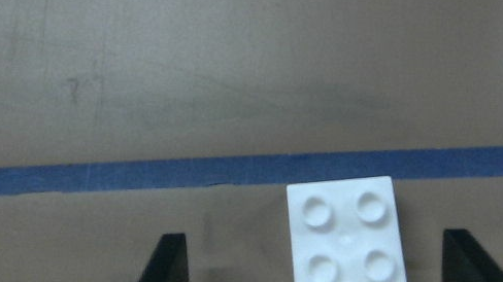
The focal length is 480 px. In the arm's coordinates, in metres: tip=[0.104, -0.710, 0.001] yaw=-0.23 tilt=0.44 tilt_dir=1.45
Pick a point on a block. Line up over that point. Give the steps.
Block: pixel (347, 253)
Where the gripper would land: (313, 251)
Offset right in the image: about 0.009 m
Offset up in the image: about -0.001 m
Image right, in the arm's axes = (cos(yaw), sin(yaw)) = (cos(-0.23), sin(-0.23)) = (0.974, -0.228)
Image up, in the arm's axes = (-sin(yaw), cos(yaw)) = (0.228, 0.974)
Move = offset right * image right + offset up * image up = 0.009 * (0.974, -0.228) + (-0.001) * (0.228, 0.974) = (0.009, -0.003) m
Target = tip + move = (0.104, -0.710) + (0.009, -0.003) = (0.113, -0.713) m
Length of the move = sqrt(0.009^2 + (-0.003)^2) = 0.009 m
Lined up before the move (within 0.02 m)? 0.009 < 0.02, so yes
